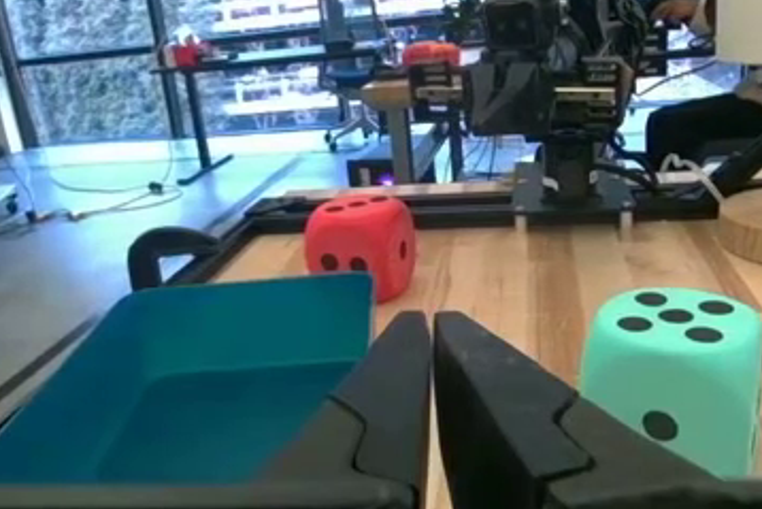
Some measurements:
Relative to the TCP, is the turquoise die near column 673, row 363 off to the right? yes
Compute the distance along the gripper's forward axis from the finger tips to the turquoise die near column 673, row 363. 18.8 cm forward.
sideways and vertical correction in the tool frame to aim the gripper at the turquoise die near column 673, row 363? 13.2 cm right, 12.1 cm down.
